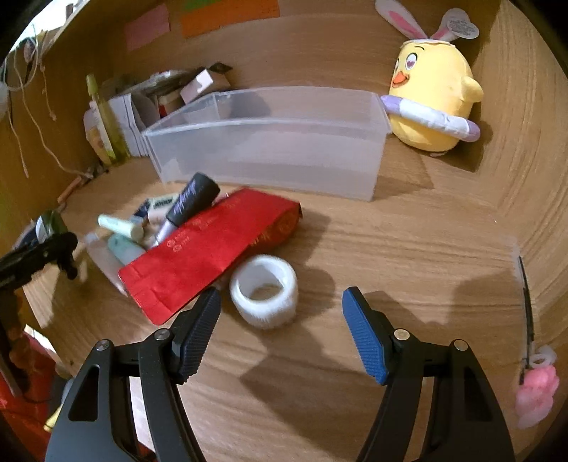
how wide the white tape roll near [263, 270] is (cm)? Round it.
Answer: I'd put it at 4 centimetres.
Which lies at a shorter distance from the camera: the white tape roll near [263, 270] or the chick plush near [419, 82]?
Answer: The white tape roll, it seems.
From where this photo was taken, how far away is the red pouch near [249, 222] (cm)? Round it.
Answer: 14 centimetres.
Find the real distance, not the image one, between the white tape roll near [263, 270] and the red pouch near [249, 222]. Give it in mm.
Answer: approx 33 millimetres
